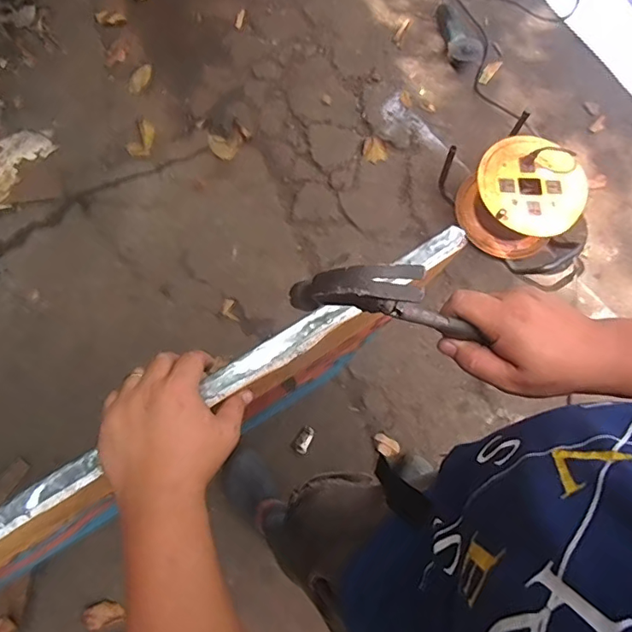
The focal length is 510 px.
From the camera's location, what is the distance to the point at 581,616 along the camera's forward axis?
17.6 centimetres

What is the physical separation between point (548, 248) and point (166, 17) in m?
1.54

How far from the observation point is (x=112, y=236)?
4.945 ft

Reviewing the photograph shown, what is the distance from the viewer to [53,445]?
4.342ft

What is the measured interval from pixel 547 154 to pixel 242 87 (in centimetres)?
98.7

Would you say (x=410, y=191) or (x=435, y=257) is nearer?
(x=435, y=257)

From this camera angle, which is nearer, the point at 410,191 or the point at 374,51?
the point at 410,191

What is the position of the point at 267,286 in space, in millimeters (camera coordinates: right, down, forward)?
(-143, -86, 1463)

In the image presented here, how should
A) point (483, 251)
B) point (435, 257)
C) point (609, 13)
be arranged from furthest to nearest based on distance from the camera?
point (609, 13) > point (483, 251) > point (435, 257)

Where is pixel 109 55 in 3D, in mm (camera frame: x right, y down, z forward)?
(-712, -895, 1693)

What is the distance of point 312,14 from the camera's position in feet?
5.82

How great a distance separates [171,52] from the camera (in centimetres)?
175.4

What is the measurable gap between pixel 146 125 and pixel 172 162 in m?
0.16

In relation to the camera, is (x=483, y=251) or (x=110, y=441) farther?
(x=483, y=251)

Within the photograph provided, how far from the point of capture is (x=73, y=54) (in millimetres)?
1684

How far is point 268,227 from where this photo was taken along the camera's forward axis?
1.53 metres

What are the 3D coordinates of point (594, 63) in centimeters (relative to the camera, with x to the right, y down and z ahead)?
(94.7, -86.3, 177.4)

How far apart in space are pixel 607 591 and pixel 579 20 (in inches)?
85.10

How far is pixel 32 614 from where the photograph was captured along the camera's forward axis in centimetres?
120.4

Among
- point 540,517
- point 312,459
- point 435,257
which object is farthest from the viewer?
point 312,459

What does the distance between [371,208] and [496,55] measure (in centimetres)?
76.2

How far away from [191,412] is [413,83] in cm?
161.4

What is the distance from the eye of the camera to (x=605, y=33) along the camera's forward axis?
180.5 centimetres
